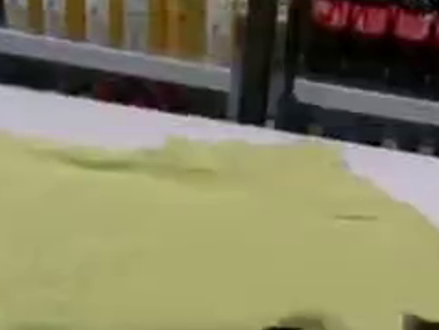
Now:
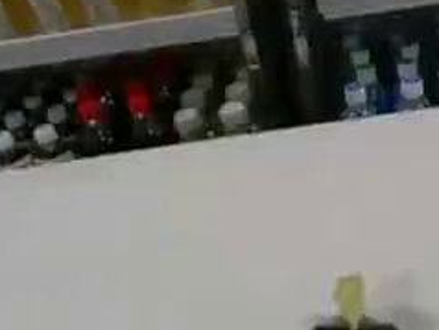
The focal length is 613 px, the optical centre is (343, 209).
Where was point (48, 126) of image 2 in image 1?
hidden
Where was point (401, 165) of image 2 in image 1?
[284, 153]
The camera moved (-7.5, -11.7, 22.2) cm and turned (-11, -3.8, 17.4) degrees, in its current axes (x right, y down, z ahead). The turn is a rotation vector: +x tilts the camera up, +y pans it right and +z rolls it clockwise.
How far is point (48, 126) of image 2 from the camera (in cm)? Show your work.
Match in image 1: hidden, so can't triangulate
Estimated depth ≈ 92.4 cm
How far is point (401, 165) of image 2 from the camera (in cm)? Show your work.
Match in image 1: (284, 153)
Lens distortion: small
Without the rotation = (284, 153) rotated by (11, 3.8, -17.4) degrees = (290, 48)
Disparity in y = 48 - 165 = -117 px
Pixels from centre = 48 - 209 = -161 px
Depth = (focal length · move down - pixels from centre · move ahead) / disparity = (613 · (-11.7) - (-161) · 22.2) / (-117) = (-7172.1 - (-3574.2)) / (-117) = -3597.9 / (-117) = 30.8 cm
